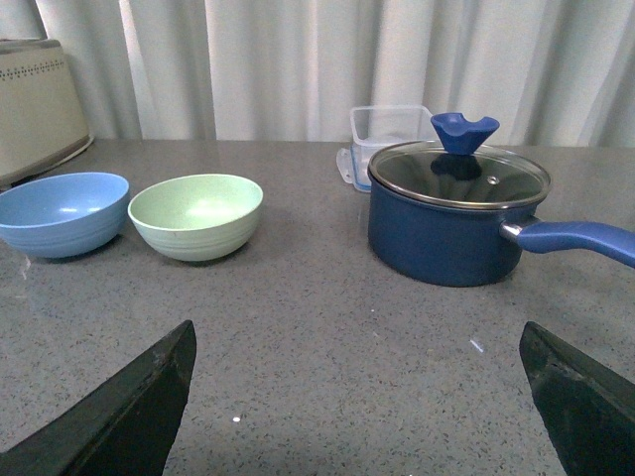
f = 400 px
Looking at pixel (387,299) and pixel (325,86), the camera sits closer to pixel (387,299).
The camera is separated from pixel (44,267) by 39.7cm.
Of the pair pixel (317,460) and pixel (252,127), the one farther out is pixel (252,127).
